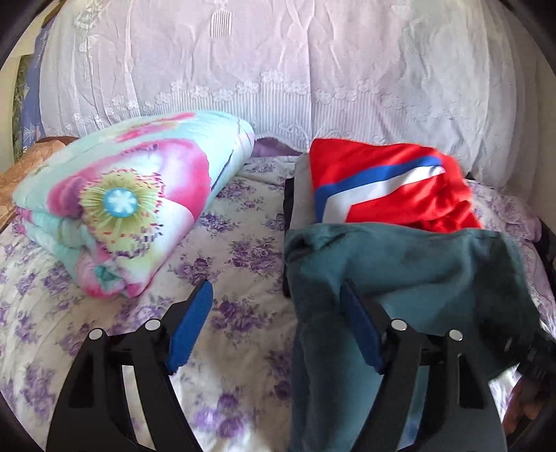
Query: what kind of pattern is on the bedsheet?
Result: small purple flowers on white
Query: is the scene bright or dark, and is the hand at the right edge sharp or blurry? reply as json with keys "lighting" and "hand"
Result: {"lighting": "bright", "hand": "blurry"}
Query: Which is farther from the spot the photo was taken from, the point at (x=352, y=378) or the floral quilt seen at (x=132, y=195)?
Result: the floral quilt seen at (x=132, y=195)
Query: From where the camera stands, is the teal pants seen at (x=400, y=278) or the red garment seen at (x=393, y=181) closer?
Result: the teal pants
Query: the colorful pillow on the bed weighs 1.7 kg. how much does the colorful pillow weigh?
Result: 1.7 kg
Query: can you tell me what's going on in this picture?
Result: a black gripper is reaching over a bed towards a dark teal piece of fabric, with a red folded cloth and a colorful pillow behind it.
